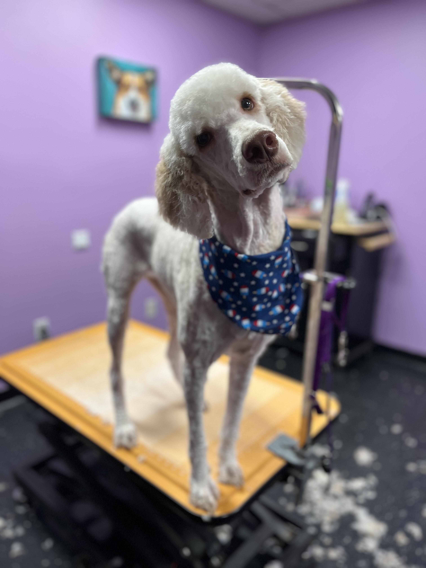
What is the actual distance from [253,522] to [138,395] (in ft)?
2.06

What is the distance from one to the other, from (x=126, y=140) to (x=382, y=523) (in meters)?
2.32

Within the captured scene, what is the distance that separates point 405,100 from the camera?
8.27ft

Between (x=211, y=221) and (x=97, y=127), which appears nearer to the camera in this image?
(x=211, y=221)

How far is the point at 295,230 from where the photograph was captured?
2.63m

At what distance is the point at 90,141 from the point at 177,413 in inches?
64.1

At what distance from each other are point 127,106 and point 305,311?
5.50 ft

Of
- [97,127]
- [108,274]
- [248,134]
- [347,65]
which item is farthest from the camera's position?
[347,65]

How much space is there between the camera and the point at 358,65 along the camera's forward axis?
267 cm

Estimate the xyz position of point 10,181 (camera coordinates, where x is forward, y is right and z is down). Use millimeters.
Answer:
(2027, -1001, -508)

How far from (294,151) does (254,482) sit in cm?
85

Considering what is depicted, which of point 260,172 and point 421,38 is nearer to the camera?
point 260,172

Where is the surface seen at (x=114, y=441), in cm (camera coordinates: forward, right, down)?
(124, -30, 47)

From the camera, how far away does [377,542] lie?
151cm

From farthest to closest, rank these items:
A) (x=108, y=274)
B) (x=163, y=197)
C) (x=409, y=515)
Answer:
(x=409, y=515), (x=108, y=274), (x=163, y=197)

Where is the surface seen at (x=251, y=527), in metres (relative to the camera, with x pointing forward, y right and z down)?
(1.51, 0.14, 0.89)

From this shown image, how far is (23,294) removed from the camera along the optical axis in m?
2.20

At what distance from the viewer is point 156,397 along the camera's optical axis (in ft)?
4.95

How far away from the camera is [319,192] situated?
3.08 metres

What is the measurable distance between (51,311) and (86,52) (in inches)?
55.3

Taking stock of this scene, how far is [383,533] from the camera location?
60.9 inches

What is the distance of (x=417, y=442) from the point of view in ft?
6.70

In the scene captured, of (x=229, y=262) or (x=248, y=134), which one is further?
(x=229, y=262)
